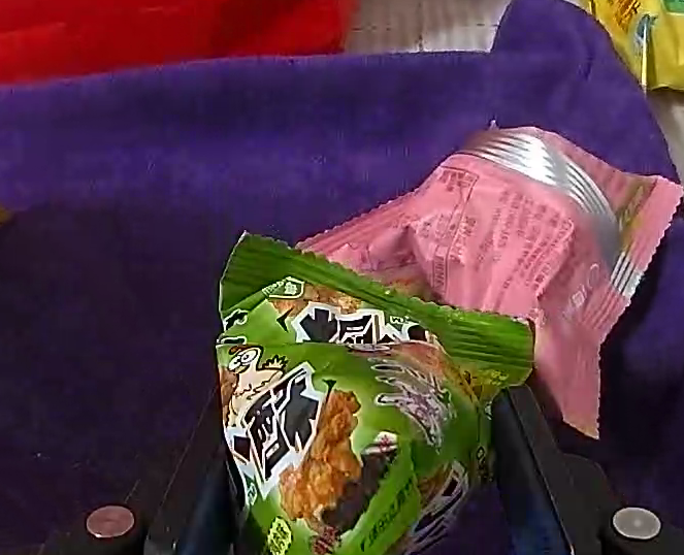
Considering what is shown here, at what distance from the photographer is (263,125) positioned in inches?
9.18

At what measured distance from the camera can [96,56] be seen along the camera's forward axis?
10.50 inches

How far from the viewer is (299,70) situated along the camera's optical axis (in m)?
0.224

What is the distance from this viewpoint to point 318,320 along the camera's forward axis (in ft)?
0.369

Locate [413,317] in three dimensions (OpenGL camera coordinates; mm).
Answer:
(13, -7, -112)

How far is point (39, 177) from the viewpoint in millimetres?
245

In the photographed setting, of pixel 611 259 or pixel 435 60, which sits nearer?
pixel 611 259

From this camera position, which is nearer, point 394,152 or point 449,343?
point 449,343

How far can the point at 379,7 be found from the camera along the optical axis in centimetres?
31.0

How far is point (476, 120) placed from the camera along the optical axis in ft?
0.706

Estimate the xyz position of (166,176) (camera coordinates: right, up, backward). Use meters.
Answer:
(-0.068, 0.038, -0.239)

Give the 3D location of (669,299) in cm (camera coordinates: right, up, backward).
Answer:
(8.3, -0.7, -14.7)

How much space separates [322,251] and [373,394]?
9.4 cm

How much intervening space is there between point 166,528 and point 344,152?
0.562ft

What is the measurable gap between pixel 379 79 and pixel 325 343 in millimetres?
141

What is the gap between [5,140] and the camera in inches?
9.66

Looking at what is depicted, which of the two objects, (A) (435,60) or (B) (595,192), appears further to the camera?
(A) (435,60)

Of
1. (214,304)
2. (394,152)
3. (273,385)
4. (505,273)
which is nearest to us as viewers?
(273,385)

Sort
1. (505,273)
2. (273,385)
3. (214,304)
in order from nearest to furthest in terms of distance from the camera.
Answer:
(273,385) < (505,273) < (214,304)

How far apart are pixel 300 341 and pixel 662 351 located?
9.4 cm

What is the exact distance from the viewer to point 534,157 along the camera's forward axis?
5.38 inches

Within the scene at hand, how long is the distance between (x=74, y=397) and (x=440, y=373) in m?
0.131
